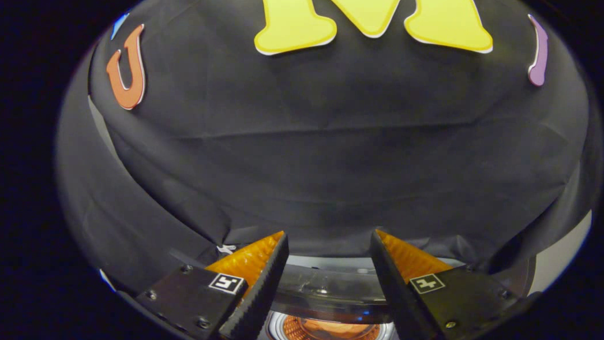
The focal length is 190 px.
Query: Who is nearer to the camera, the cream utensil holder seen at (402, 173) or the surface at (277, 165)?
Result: No cream utensil holder in view, so I can't say.
